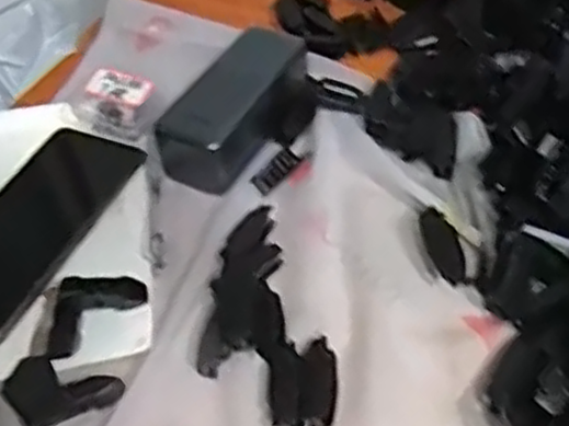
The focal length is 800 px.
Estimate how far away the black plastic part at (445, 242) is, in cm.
49.6
